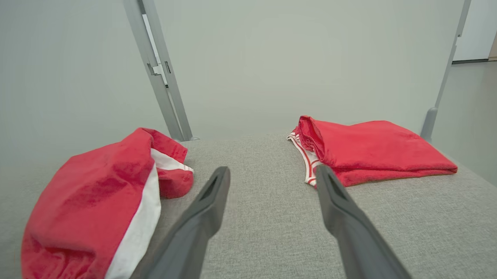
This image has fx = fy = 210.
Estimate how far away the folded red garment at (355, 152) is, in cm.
30.8
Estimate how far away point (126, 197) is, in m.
0.216
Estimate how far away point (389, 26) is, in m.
0.674
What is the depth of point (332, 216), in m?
0.084
